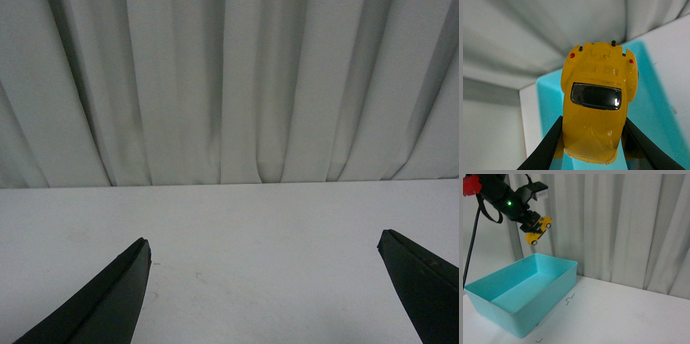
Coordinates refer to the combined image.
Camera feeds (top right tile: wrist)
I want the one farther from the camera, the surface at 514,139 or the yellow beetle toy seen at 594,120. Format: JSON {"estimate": "surface at 514,139"}
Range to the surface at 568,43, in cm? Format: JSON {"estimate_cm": 30.1}
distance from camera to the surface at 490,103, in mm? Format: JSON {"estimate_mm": 387}
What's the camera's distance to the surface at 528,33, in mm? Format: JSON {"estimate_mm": 245}
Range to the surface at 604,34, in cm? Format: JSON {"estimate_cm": 30.6}
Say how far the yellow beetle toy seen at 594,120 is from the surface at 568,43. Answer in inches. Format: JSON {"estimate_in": 9.9}
